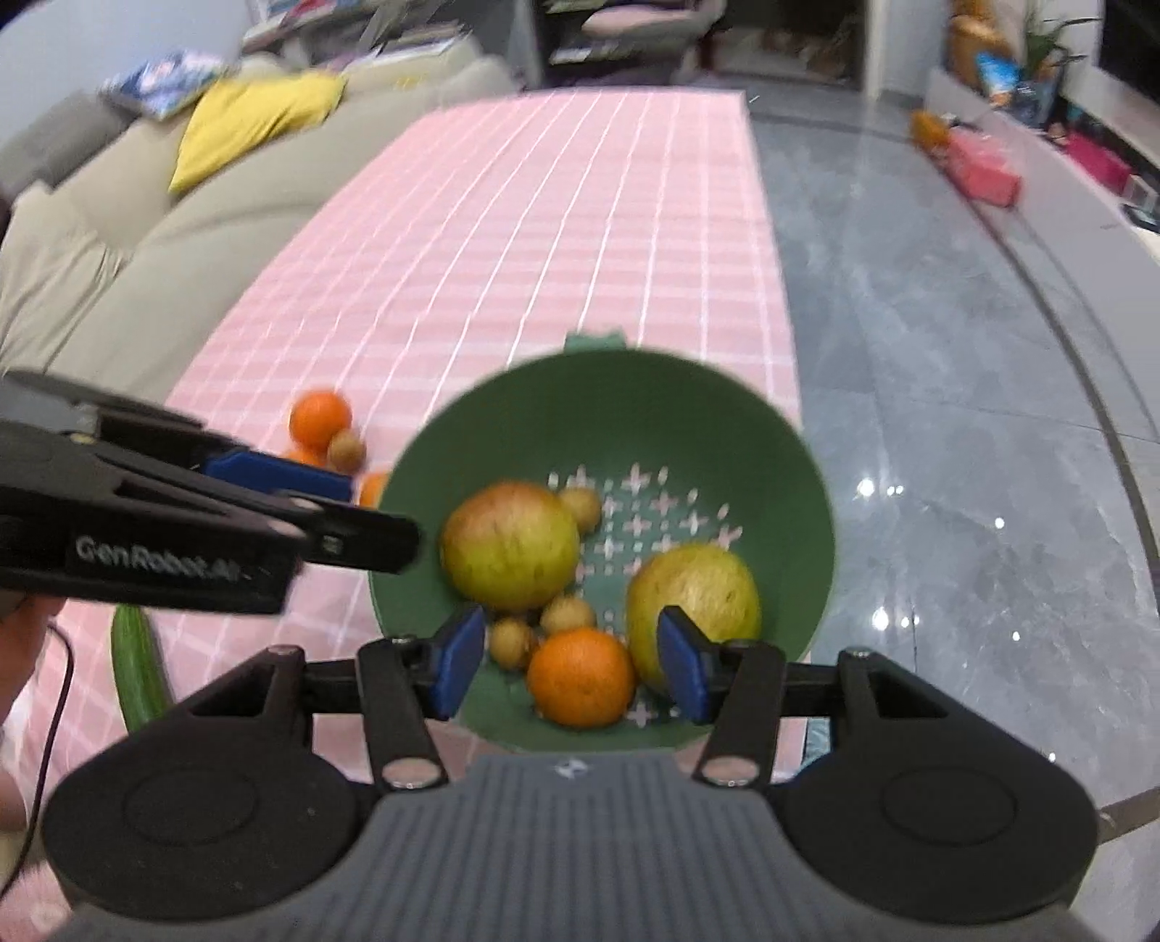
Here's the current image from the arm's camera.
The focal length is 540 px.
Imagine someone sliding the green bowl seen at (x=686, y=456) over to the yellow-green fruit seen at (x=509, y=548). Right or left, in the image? Left.
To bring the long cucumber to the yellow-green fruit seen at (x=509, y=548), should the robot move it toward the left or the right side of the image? Right.
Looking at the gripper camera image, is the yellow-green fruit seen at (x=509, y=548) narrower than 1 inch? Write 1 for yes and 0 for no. 0
